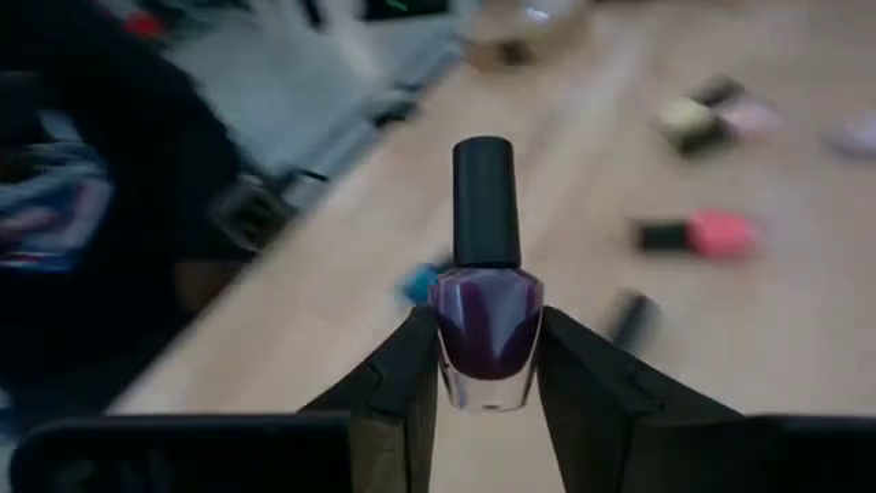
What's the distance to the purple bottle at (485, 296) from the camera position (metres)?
0.091
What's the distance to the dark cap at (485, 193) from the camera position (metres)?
0.097
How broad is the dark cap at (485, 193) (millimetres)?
14
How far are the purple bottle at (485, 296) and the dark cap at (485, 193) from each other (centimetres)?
2.3
